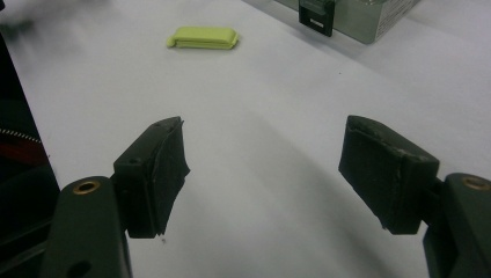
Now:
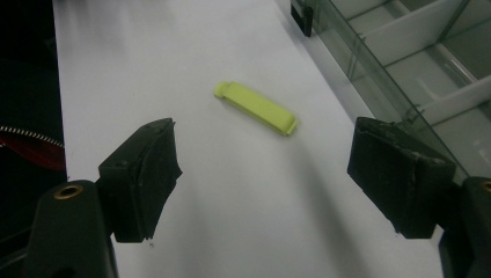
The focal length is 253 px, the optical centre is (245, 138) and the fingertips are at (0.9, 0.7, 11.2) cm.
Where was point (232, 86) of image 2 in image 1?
[179, 30]
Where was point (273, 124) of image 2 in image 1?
[220, 39]
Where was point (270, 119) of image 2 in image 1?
[216, 37]
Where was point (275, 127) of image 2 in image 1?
[221, 44]
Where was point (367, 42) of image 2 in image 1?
out of view
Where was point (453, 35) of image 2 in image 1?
out of view
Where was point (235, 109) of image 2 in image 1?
[187, 49]
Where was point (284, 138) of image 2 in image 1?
[232, 50]
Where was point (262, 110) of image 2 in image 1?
[207, 34]
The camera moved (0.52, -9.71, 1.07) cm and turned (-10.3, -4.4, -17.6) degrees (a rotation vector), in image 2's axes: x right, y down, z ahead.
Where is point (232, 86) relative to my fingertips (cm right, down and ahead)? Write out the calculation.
In image 1: (179, 30)
Lens distortion: small
Without the rotation = (179, 30) rotated by (10.3, 4.4, 17.6) degrees = (239, -40)
Shift in y = -40 − 86 = -126 px
Pixels from centre = -40 − 138 = -178 px
Depth = (focal length × move down − pixels from centre × move ahead) ÷ shift = (253 × (-9.71) − (-178) × 1.07) ÷ (-126) = (-2456.63 − (-190.46)) ÷ (-126) = -2266.17 ÷ (-126) = 18.0 cm
Right of the camera = (x − centre x) × depth ÷ focal length = (232 − 245) × 18.0 ÷ 253 = -0.9 cm
Down from the camera = (y − centre y) × depth ÷ focal length = (86 − 138) × 18.0 ÷ 253 = -3.7 cm
Offset = (right, down, depth) − fingertips = (-0.9, -3.7, 18.0) − (0.9, 0.7, 11.2) = (-1.8, -4.4, 6.8) cm
Would closing now pinch that exact spot? no
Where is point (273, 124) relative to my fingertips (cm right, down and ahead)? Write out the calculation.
In image 1: (220, 39)
Lens distortion: small
Without the rotation = (220, 39) rotated by (10.3, 4.4, 17.6) degrees = (279, -18)
Shift in y = -18 − 124 = -142 px
Pixels from centre = -18 − 138 = -156 px
Depth = (focal length × move down − pixels from centre × move ahead) ÷ shift = (253 × (-9.71) − (-156) × 1.07) ÷ (-142) = (-2456.63 − (-166.92)) ÷ (-142) = -2289.71 ÷ (-142) = 16.1 cm
Right of the camera = (x − centre x) × depth ÷ focal length = (273 − 245) × 16.1 ÷ 253 = 1.8 cm
Down from the camera = (y − centre y) × depth ÷ focal length = (124 − 138) × 16.1 ÷ 253 = -0.9 cm
Offset = (right, down, depth) − fingertips = (1.8, -0.9, 16.1) − (0.9, 0.7, 11.2) = (0.9, -1.6, 4.9) cm
Would closing now pinch that exact spot? no
